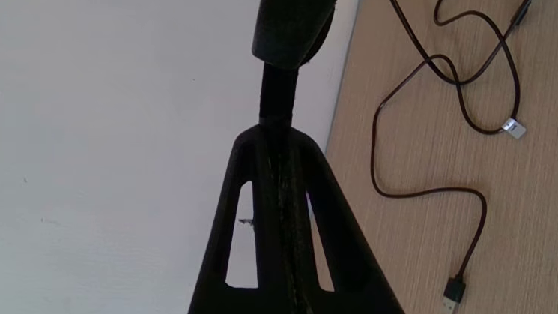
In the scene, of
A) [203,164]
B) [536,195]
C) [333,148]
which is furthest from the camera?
[333,148]

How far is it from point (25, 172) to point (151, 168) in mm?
111

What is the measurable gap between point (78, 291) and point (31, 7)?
9.70 inches

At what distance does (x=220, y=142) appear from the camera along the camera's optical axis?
0.501 meters

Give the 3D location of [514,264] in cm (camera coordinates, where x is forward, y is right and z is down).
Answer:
(38.4, 17.3, 8.0)

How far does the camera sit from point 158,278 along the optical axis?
455mm

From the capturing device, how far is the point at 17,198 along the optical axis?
0.383m

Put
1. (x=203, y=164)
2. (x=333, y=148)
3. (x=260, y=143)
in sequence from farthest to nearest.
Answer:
(x=333, y=148)
(x=203, y=164)
(x=260, y=143)

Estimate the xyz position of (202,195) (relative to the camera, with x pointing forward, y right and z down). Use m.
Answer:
(0.486, -0.079, 0.038)

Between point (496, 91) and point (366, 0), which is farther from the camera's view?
point (366, 0)

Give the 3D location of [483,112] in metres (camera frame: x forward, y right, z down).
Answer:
(0.445, 0.174, -0.038)

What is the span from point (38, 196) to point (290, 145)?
0.345 m

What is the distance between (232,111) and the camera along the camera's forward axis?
511 millimetres

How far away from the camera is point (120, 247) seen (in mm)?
433

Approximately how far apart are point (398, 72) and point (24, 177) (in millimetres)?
382

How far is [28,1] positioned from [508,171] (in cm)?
41.8

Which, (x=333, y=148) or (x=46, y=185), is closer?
(x=46, y=185)

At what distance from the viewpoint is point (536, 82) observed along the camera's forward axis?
41.7 cm

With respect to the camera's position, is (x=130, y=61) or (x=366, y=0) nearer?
(x=130, y=61)

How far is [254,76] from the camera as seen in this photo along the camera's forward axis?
0.530 metres

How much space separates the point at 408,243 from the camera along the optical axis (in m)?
0.460

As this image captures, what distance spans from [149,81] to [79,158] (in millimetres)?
99

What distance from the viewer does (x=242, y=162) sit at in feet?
0.388
